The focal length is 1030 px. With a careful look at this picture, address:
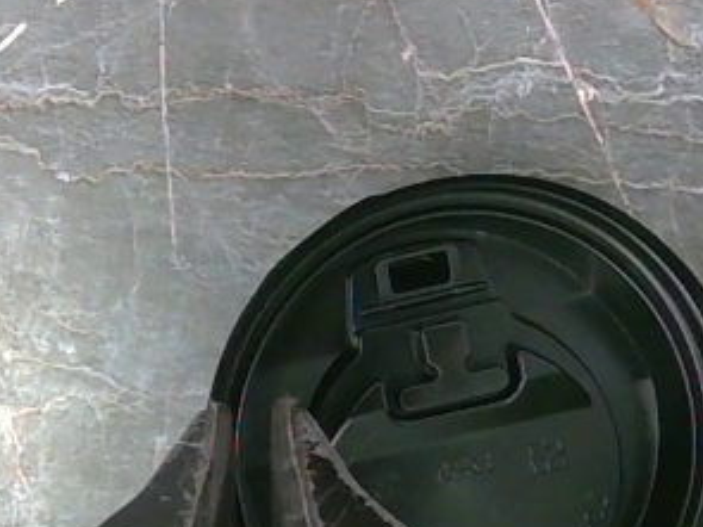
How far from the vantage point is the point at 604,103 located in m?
0.212

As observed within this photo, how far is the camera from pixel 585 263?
0.559 ft

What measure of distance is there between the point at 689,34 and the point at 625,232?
62 millimetres

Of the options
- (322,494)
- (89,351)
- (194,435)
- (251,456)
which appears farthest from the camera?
(89,351)

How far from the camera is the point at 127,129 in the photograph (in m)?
0.209

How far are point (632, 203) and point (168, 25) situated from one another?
0.100 m

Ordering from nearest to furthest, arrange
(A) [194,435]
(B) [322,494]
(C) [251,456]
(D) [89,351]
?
(B) [322,494]
(A) [194,435]
(C) [251,456]
(D) [89,351]

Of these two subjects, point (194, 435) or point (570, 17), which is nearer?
point (194, 435)

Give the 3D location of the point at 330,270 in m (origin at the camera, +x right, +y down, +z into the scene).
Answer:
(-0.004, 0.001, 0.170)

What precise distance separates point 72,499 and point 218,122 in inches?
3.26

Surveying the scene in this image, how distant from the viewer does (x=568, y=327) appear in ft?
0.563

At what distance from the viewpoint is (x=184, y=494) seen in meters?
0.106

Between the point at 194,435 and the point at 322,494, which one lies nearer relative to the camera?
the point at 322,494

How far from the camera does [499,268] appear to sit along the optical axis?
17.1 cm

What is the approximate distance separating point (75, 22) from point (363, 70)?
0.196 feet

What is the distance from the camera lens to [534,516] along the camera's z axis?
6.89 inches

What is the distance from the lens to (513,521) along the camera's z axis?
17.5 centimetres

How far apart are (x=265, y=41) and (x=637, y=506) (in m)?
0.113

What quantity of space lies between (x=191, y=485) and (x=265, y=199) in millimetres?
107

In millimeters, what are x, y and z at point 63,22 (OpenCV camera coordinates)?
(-59, -49, 209)

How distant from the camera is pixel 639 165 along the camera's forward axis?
8.35 inches

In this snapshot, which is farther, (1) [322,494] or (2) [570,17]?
(2) [570,17]

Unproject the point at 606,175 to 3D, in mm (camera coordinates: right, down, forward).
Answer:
(50, -17, 212)
